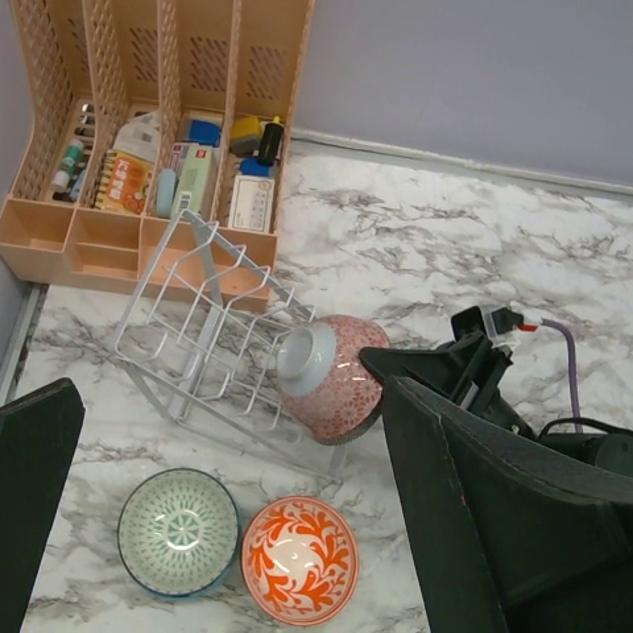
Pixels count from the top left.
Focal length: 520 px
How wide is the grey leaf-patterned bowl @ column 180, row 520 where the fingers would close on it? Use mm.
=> about 116 millimeters
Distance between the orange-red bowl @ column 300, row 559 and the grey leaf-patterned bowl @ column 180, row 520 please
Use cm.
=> about 13.1 centimeters
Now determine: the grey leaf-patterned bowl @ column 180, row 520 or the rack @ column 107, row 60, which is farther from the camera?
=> the rack
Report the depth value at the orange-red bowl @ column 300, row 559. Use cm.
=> about 53.1 centimeters
